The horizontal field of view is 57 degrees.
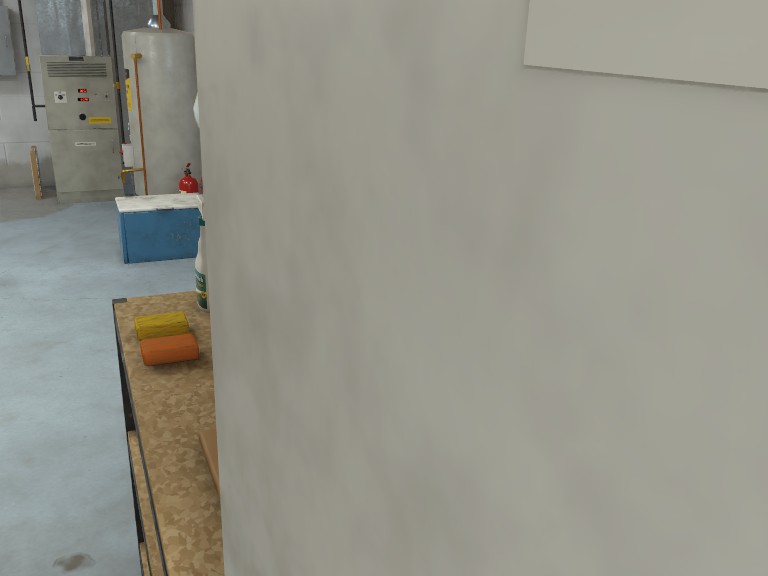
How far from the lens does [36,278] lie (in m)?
4.327

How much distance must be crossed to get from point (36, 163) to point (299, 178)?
6.503m

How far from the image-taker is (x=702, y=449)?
15.3cm

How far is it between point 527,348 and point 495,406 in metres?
0.027

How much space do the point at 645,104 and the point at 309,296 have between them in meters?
0.210

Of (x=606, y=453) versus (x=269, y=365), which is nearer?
(x=606, y=453)

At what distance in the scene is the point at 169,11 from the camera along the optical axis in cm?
655.3

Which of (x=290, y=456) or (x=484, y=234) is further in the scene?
(x=290, y=456)

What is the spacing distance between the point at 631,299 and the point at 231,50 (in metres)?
0.291

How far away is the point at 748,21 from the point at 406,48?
0.122 m

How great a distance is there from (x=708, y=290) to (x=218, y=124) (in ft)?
1.106

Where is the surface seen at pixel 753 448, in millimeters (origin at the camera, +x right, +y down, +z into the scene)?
(74, 32, 143)

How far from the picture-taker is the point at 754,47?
0.130 metres

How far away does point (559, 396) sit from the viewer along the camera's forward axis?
0.628 ft

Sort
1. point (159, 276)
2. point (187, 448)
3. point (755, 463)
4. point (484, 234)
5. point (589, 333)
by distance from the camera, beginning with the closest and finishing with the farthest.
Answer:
point (755, 463), point (589, 333), point (484, 234), point (187, 448), point (159, 276)

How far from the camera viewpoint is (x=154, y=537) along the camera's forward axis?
4.879 ft

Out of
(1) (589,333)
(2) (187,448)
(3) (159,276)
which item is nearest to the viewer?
(1) (589,333)

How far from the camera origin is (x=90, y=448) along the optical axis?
2655mm

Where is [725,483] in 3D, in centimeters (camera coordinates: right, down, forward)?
(7.2, 4.1, 15.0)

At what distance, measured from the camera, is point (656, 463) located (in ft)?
0.542

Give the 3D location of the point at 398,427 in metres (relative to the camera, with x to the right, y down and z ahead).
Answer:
(0.006, 0.054, 0.276)

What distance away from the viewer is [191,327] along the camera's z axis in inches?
63.81

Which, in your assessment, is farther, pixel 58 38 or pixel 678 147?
pixel 58 38
